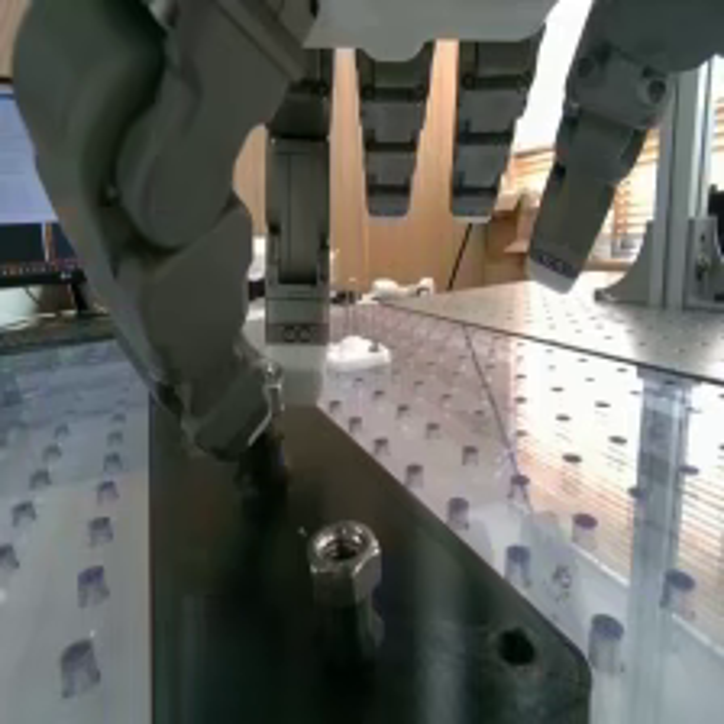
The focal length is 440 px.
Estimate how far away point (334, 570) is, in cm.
7.5
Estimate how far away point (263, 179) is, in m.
2.490
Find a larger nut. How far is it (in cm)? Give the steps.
Position in the image: (344, 583)
Edge pixels: (311, 564), (379, 564)
Size in pixels = 379 - 311 = 68 px
Physical size: about 1.2 cm
Distance = focal length * physical size / size in pixels = 440 * 1.2 / 68 = 7.8 cm
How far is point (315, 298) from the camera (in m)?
0.141
